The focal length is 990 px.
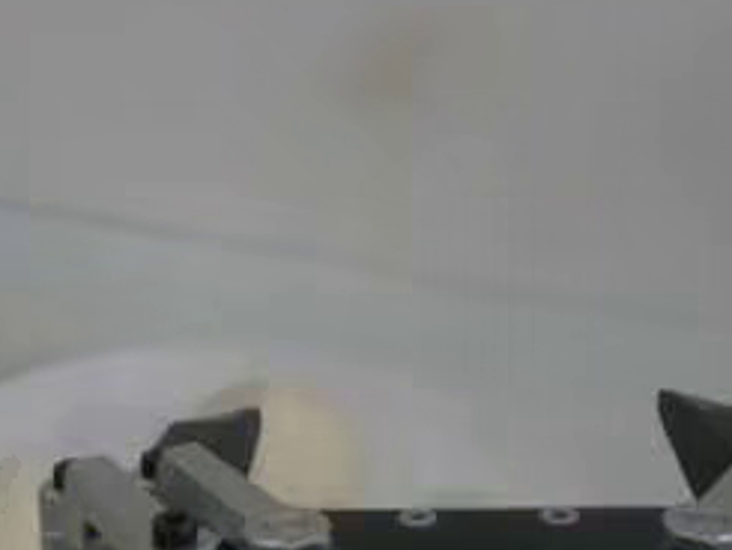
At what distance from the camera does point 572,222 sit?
626mm

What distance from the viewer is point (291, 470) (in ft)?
1.522

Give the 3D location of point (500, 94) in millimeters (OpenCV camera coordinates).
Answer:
(84, -112, 597)

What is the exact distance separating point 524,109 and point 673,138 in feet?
0.310

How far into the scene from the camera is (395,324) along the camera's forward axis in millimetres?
630

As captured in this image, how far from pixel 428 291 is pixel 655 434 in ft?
0.588

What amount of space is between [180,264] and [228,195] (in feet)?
0.179

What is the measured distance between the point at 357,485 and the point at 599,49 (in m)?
0.296

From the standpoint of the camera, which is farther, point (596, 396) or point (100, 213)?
point (100, 213)

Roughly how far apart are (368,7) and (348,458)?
0.268 m

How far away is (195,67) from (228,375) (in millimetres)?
208

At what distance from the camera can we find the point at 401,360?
0.589m

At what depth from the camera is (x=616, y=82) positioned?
1.920 ft

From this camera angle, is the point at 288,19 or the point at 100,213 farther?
the point at 100,213

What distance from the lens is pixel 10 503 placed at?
416mm

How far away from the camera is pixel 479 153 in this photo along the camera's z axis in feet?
2.018

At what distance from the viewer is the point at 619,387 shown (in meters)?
0.600

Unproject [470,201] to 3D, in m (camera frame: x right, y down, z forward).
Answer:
(0.068, -0.048, 0.629)

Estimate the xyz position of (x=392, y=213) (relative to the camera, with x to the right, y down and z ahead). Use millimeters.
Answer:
(19, -41, 639)

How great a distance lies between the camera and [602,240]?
24.75 inches
